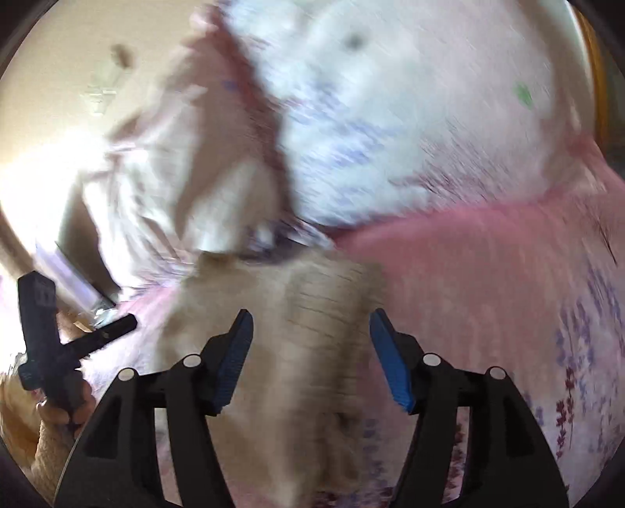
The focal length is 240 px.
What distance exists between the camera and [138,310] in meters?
0.467

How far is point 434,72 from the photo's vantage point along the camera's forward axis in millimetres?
141

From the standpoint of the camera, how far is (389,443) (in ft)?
0.428

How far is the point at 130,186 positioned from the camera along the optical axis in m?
0.279

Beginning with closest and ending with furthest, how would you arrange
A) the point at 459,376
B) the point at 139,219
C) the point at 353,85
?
1. the point at 459,376
2. the point at 353,85
3. the point at 139,219

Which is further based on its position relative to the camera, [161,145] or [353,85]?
[161,145]

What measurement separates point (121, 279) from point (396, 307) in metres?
0.541

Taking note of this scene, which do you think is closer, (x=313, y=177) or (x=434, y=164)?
(x=434, y=164)

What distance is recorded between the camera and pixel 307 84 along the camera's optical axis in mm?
200

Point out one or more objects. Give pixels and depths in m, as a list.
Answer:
- sheet [508,281]: 0.164 m

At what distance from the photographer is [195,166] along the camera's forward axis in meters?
0.246

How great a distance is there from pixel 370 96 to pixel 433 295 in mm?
190

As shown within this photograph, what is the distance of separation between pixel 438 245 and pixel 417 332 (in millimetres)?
101

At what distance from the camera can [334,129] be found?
0.215 metres

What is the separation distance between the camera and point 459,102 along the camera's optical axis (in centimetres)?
14.6

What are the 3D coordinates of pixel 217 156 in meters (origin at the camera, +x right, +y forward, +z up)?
(-0.110, 0.247, 0.115)

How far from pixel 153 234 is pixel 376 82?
34.9 centimetres

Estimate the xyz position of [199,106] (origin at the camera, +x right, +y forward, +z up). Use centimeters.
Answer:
(-13.1, 21.9, 17.4)
